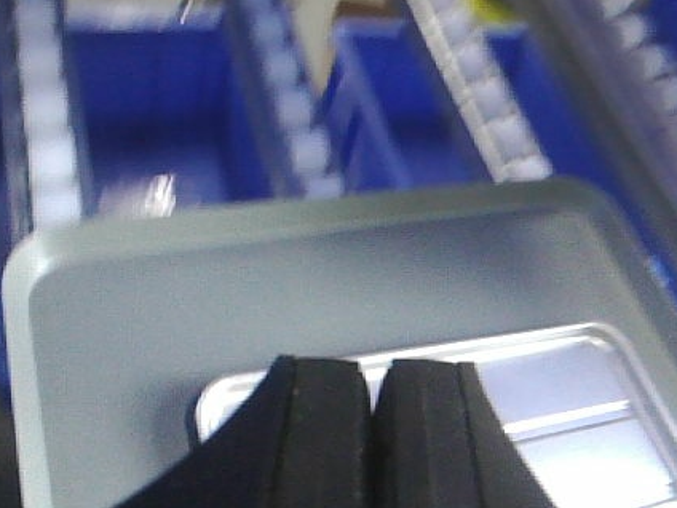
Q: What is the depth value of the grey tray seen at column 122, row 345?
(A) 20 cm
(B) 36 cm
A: B
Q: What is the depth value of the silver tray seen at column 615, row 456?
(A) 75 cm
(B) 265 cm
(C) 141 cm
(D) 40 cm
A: D
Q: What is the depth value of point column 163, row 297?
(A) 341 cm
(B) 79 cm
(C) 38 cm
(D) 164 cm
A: C
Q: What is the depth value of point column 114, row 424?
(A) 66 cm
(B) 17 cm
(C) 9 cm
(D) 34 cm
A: D
